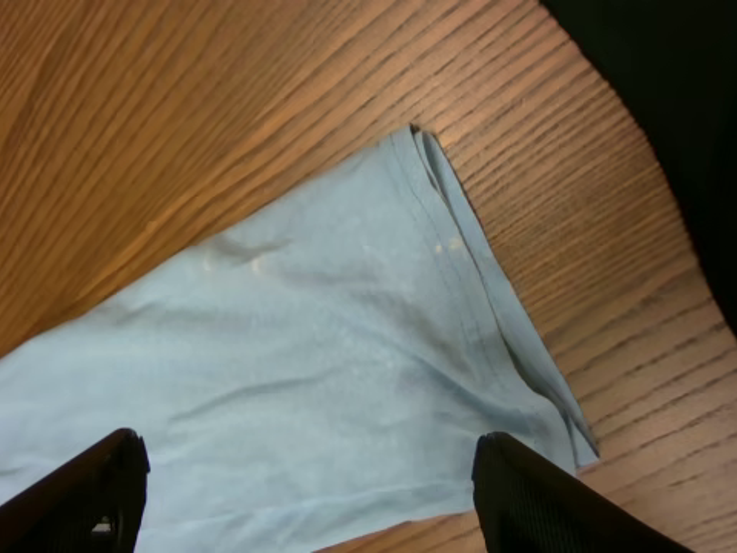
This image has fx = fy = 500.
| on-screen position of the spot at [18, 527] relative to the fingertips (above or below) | below |
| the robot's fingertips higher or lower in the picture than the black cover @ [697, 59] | lower |
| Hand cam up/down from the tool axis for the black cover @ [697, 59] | up |
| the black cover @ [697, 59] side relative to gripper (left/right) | right |
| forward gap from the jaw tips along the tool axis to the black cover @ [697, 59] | 12.5 centimeters |
